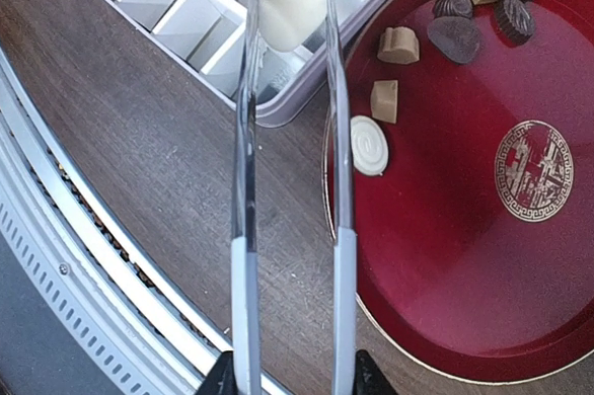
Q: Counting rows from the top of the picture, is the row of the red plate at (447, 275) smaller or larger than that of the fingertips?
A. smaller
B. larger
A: A
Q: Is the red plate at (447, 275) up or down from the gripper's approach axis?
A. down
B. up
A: A
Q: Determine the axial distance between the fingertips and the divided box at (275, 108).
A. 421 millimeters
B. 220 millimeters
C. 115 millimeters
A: C
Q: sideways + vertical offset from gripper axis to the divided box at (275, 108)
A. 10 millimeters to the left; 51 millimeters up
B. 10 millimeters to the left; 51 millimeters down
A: A
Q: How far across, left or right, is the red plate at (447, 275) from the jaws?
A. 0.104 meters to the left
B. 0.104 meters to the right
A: B
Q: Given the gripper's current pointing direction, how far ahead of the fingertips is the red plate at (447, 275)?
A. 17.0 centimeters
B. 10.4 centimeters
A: B
